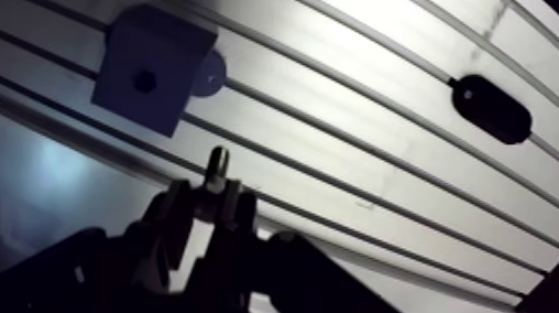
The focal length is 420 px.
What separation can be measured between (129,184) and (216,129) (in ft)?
0.370

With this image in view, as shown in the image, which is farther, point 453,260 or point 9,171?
point 453,260

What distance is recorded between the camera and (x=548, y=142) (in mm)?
408

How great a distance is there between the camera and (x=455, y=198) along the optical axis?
17.58 inches

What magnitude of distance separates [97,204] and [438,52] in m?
0.389

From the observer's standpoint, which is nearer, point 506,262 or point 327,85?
point 327,85

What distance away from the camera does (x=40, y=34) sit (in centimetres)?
35.4

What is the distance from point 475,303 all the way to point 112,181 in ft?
1.630

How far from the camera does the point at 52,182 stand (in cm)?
42.5

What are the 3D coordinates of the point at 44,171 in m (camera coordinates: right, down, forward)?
(-0.262, 0.017, 0.418)

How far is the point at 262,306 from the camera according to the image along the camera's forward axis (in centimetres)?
51.1

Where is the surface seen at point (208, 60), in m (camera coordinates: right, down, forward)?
(-0.062, -0.084, 0.358)

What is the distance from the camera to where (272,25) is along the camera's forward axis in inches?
14.01

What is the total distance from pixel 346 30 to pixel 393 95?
0.078 m

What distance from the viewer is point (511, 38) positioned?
1.157 ft

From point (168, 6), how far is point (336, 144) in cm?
20.6

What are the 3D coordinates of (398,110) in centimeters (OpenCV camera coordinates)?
(11.7, -4.5, 40.2)

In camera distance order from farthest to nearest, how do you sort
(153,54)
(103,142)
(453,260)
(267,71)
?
(453,260), (103,142), (267,71), (153,54)

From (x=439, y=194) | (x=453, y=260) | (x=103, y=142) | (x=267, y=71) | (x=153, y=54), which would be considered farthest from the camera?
(x=453, y=260)

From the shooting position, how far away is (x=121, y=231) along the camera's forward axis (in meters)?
0.457

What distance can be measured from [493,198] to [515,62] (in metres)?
0.165

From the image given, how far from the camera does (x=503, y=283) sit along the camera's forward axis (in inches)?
20.51

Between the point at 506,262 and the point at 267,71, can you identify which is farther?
the point at 506,262
